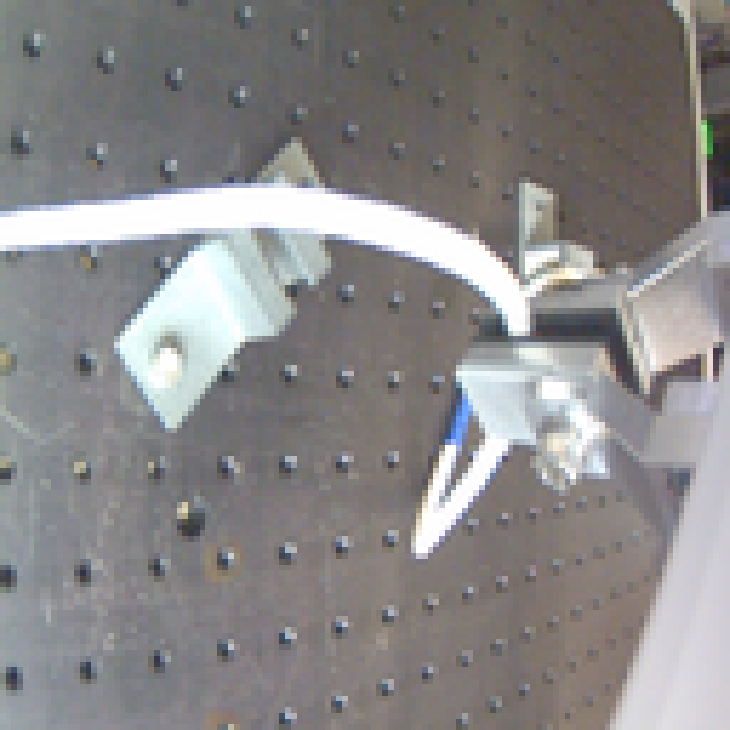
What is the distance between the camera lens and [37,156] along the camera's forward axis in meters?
0.164

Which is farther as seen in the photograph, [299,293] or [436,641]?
[436,641]

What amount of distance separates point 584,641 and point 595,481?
0.076 m

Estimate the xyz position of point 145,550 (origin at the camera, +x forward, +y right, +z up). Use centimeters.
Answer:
(18.5, -7.0, -4.6)

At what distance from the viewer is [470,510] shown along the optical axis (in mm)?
278

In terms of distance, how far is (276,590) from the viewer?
0.704ft

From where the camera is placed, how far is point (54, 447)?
168mm

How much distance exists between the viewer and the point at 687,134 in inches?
18.08

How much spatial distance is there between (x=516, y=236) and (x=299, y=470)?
0.154 m

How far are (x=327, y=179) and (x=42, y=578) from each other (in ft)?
0.494

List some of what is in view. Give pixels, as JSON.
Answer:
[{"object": "blue band", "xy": [459, 430]}]

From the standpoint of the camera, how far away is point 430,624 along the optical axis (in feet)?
0.860

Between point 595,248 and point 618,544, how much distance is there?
0.489 feet

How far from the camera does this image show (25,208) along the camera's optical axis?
163 mm

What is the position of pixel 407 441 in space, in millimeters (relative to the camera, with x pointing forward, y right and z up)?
(255, 21, -25)

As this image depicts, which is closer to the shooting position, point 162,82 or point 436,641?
point 162,82

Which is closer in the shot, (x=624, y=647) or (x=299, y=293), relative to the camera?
(x=299, y=293)

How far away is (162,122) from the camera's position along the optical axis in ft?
0.623
